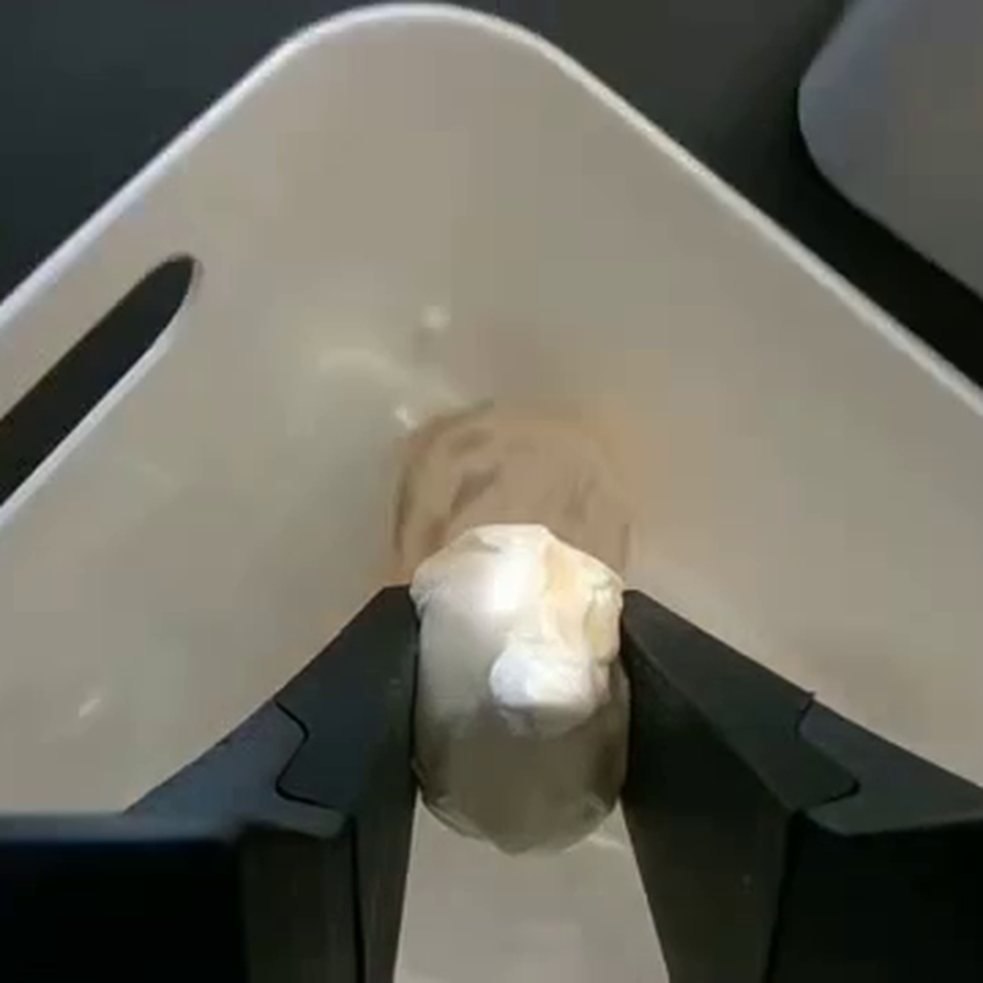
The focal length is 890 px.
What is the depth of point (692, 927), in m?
0.077
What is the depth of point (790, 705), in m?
0.074
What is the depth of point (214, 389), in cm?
17.2
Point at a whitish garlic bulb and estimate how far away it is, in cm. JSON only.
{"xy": [520, 694], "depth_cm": 8.6}
